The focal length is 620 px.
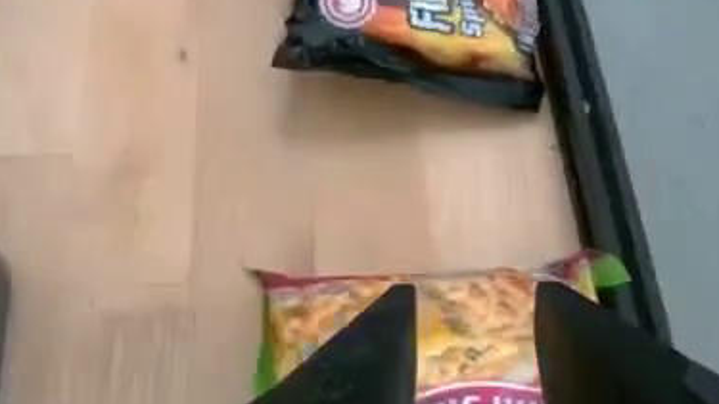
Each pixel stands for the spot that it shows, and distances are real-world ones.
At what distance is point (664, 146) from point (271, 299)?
1303 millimetres

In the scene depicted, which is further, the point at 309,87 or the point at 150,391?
the point at 309,87

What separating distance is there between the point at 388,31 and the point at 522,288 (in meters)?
0.119

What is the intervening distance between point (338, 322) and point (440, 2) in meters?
0.144

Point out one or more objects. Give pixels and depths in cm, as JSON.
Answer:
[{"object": "shrimp packet", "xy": [466, 313], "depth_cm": 20.5}]

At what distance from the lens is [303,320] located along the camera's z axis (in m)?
0.202

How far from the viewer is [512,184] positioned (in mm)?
267

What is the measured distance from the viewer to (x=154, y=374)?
0.224 metres

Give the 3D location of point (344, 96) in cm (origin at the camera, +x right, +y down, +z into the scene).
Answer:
(-0.6, -4.7, 27.9)

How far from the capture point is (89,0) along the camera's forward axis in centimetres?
28.9

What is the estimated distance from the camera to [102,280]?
236 mm

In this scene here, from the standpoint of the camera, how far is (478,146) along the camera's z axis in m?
0.274

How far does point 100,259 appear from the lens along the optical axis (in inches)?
9.43

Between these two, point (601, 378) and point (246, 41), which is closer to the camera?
point (601, 378)

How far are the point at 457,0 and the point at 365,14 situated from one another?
0.042 meters

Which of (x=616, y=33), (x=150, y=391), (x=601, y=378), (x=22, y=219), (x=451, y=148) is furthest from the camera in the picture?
(x=616, y=33)

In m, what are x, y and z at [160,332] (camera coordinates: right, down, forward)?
(-0.072, 0.047, 0.230)

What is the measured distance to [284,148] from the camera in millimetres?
266
